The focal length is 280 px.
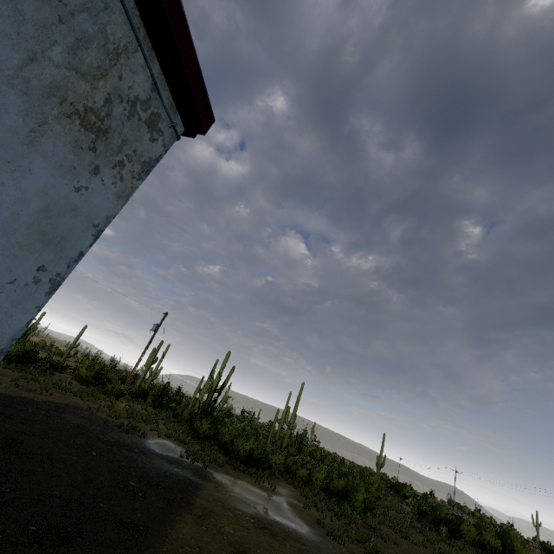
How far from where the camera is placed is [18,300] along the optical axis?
4.01 ft

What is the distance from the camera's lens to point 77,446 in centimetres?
900

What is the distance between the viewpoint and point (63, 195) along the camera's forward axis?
1.28 meters

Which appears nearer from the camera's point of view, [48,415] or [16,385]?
[48,415]

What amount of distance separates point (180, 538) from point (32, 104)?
27.3 feet

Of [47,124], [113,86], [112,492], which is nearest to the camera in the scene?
[47,124]

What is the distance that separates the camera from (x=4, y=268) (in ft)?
3.74

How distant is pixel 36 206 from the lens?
3.90 feet

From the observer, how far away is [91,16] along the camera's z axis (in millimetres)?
1188

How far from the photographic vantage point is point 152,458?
37.2 ft

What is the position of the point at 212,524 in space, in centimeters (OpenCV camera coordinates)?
(-175, 670, 751)

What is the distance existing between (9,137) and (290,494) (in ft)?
63.9

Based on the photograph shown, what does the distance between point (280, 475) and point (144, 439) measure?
452 inches

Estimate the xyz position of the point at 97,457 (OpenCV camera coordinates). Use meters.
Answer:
(-5.70, 5.73, 8.79)

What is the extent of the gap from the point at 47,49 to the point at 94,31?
0.85 ft

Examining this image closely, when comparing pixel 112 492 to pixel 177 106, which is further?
pixel 112 492

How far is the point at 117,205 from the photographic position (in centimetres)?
157

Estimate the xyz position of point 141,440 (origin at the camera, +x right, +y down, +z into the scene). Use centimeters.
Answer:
(-674, 811, 1377)

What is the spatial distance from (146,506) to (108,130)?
8897 mm

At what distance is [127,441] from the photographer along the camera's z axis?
12180mm

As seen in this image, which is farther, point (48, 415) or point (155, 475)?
point (48, 415)

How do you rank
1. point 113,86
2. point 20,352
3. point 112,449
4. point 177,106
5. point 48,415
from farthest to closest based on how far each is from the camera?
point 20,352 > point 48,415 > point 112,449 > point 177,106 > point 113,86

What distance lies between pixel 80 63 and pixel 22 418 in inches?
500
